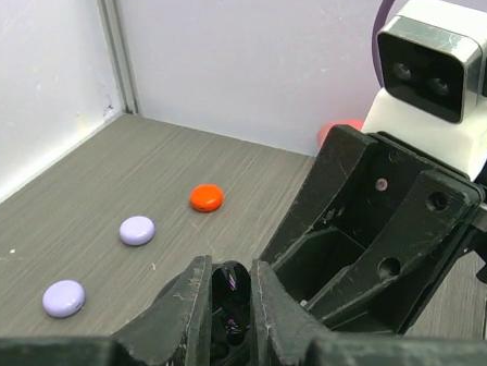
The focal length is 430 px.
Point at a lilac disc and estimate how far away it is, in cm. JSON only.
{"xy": [63, 299], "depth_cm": 50.6}
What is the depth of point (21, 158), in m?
0.734
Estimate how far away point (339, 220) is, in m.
0.212
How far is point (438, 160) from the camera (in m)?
0.189
